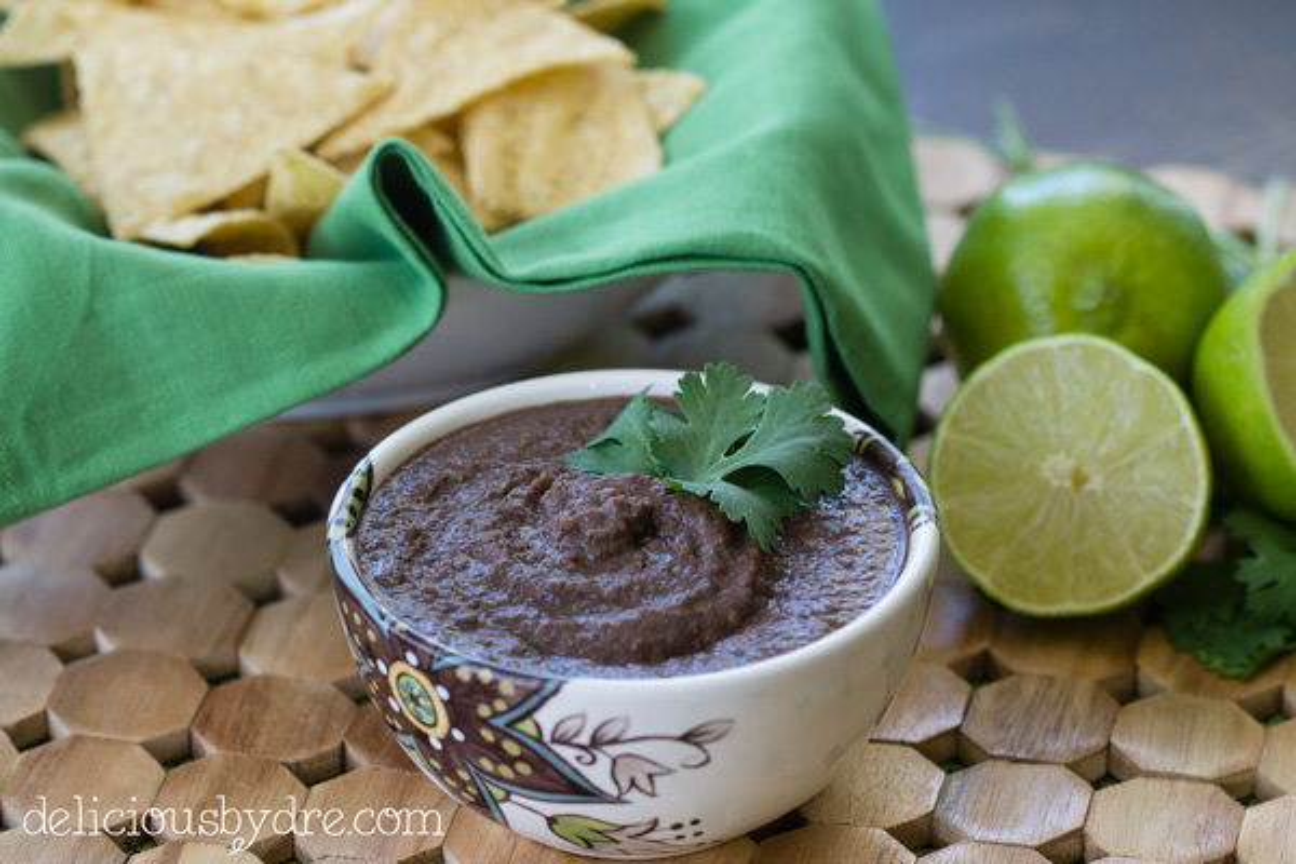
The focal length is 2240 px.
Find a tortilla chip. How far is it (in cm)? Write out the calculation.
Pixel: (201, 124)
Opposite edges: (91, 147), (387, 85)
Apparent size = √((387 − 91)² + (147 − 85)²) = 302 px
True size ≈ 6.4 cm
Distance from the camera = focal length × true size / apparent size = 2240 × 6.4 / 302 = 47.5 cm
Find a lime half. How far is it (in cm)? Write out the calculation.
Pixel: (1070, 476)
Opposite edges: (1027, 342), (1111, 608)
Apparent size = √((1111 − 1027)² + (608 − 342)²) = 279 px
True size ≈ 5.3 cm
Distance from the camera = focal length × true size / apparent size = 2240 × 5.3 / 279 = 42.6 cm
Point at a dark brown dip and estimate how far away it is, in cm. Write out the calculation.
Pixel: (610, 556)
Opposite edges: (359, 534), (891, 582)
Apparent size = √((891 − 359)² + (582 − 534)²) = 534 px
True size ≈ 8.6 cm
Distance from the camera = focal length × true size / apparent size = 2240 × 8.6 / 534 = 36.1 cm
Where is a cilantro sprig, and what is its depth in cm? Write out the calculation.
Pixel: (731, 448)
Opposite edges: (569, 454), (849, 456)
Apparent size = √((849 − 569)² + (456 − 454)²) = 280 px
True size ≈ 4.7 cm
Distance from the camera = focal length × true size / apparent size = 2240 × 4.7 / 280 = 37.6 cm
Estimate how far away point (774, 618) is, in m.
0.355
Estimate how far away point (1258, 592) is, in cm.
42.3
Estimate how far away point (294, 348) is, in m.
0.421
